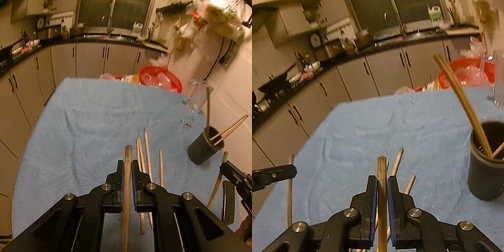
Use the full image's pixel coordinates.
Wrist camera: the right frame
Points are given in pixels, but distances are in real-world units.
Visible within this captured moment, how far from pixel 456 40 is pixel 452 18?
1.804ft

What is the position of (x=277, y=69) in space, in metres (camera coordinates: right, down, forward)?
(-1.115, -0.642, 1.532)

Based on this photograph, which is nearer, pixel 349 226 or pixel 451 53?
pixel 349 226

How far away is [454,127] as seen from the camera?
14.42 inches

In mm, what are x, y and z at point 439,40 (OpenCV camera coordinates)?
(518, -732, 1203)

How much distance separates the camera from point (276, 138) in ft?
3.31

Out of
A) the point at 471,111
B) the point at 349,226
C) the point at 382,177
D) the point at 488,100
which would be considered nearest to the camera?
the point at 349,226

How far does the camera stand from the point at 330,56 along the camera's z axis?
156.4 centimetres

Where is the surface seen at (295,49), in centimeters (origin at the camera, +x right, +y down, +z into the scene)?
(-102.5, -96.3, 173.2)

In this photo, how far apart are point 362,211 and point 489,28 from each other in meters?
1.21

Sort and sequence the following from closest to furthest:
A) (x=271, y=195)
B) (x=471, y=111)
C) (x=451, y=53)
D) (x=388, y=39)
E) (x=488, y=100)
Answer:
(x=471, y=111)
(x=271, y=195)
(x=488, y=100)
(x=451, y=53)
(x=388, y=39)

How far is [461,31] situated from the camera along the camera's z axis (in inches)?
42.89

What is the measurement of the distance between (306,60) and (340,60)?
0.47 m

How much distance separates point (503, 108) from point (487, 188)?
288mm

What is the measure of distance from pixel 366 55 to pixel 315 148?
50.31 inches

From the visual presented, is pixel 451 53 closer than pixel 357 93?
Yes

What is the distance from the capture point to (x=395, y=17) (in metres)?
1.72

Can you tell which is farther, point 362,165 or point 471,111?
point 362,165

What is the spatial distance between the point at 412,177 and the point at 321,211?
193mm

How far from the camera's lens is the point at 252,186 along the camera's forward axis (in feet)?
0.36

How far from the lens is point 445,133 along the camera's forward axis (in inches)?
14.13

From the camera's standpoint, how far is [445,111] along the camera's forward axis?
1.415 ft

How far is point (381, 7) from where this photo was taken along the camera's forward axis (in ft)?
5.50
